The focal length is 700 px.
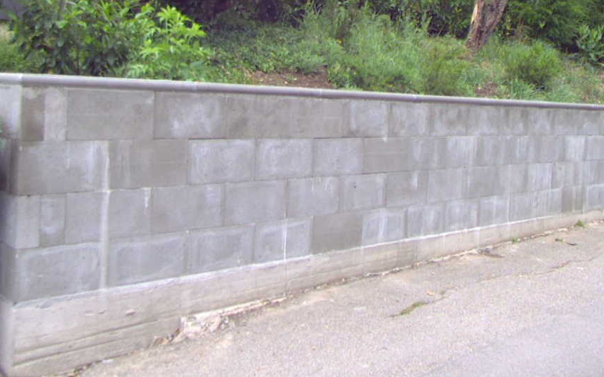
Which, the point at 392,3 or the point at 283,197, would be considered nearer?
the point at 283,197

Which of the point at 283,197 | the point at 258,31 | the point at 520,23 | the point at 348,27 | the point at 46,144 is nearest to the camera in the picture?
the point at 46,144

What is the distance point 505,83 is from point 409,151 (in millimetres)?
4191

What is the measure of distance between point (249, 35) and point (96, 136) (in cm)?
390

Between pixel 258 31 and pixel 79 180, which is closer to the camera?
pixel 79 180

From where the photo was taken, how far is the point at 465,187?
19.1ft

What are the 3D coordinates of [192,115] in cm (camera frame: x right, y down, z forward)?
(-62, -40, 390)

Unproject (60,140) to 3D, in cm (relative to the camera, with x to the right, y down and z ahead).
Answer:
(-119, -23, 337)

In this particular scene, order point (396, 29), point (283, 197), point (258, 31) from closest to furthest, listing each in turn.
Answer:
1. point (283, 197)
2. point (258, 31)
3. point (396, 29)

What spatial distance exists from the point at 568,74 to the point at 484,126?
18.7 feet

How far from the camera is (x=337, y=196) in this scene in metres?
4.76

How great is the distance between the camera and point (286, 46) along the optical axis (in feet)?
23.5

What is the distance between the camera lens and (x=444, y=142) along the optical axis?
5.56 meters

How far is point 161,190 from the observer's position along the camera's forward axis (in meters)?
3.82

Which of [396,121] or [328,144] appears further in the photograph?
[396,121]

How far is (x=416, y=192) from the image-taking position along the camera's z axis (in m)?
5.38

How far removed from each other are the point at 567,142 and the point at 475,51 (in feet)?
12.6

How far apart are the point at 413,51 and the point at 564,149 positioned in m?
2.39

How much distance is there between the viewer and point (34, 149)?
3286 millimetres

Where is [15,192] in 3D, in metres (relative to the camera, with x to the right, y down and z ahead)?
(-1.38, 0.02, 3.32)

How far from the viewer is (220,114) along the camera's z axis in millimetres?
4041

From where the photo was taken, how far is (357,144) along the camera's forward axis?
193 inches

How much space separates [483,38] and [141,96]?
810 cm
